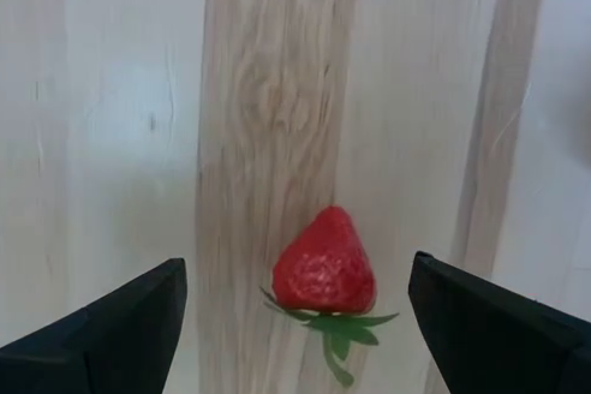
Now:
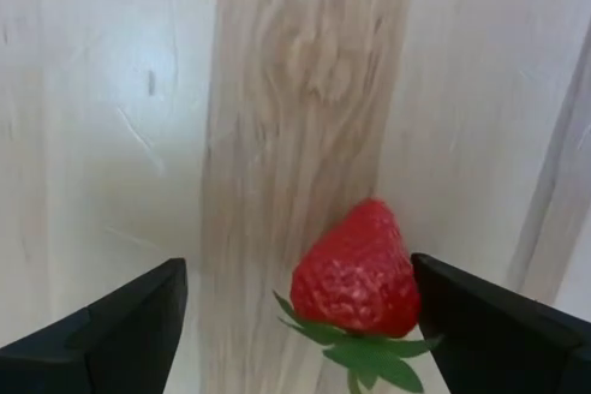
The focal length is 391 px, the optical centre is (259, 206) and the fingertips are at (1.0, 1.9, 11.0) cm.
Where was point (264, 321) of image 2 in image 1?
[252, 312]
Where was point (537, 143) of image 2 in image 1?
[457, 157]
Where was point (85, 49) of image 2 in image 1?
[100, 100]
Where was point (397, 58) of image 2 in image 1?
[342, 96]
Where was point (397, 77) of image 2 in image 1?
[343, 110]
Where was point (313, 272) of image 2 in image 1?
[288, 264]
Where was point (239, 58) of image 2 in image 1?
[221, 101]
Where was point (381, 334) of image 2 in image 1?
[345, 309]
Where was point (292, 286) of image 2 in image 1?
[271, 275]
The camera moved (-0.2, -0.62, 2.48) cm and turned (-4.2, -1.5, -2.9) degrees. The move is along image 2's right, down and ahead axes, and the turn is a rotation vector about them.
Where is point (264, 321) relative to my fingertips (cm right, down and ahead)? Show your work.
Same point in image 1: (252, 312)
Lens distortion: small
Without the rotation = (252, 312) rotated by (4.2, 1.5, 2.9) degrees = (258, 282)
Parallax in y = 282 − 321 = -39 px
Pixels from centre = 282 − 206 = 76 px
Depth = (focal length × move down − pixels from centre × move ahead) ÷ parallax = (391 × (-0.62) − 76 × 2.48) ÷ (-39) = (-242.42 − 188.48) ÷ (-39) = -430.9 ÷ (-39) = 11.0 cm
Right of the camera = (x − centre x) × depth ÷ focal length = (264 − 259) × 11.0 ÷ 391 = 0.1 cm
Down from the camera = (y − centre y) × depth ÷ focal length = (321 − 206) × 11.0 ÷ 391 = 3.2 cm
Offset = (right, down, depth) − fingertips = (0.1, 3.2, 11.0) − (1.0, 1.9, 11.0) = (-0.9, 1.3, 0.0) cm
Between the fingers? maybe
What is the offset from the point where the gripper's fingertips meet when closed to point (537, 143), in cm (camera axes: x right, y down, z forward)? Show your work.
Same point in image 1: (457, 157)
Lens distortion: small
Without the rotation = (457, 157) rotated by (4.2, 1.5, 2.9) degrees = (475, 137)
Parallax in x = 475 − 537 = -62 px
Pixels from centre = 475 − 259 = 216 px
Depth = (focal length × move right − pixels from centre × move ahead) ÷ parallax = (391 × (-0.2) − 216 × 2.48) ÷ (-62) = (-78.2 − 535.68) ÷ (-62) = -613.88 ÷ (-62) = 9.9 cm
Right of the camera = (x − centre x) × depth ÷ focal length = (537 − 259) × 9.9 ÷ 391 = 7.0 cm
Down from the camera = (y − centre y) × depth ÷ focal length = (143 − 206) × 9.9 ÷ 391 = -1.6 cm
Offset = (right, down, depth) − fingertips = (7.0, -1.6, 9.9) − (1.0, 1.9, 11.0) = (6.0, -3.5, -1.1) cm
Between the fingers? no
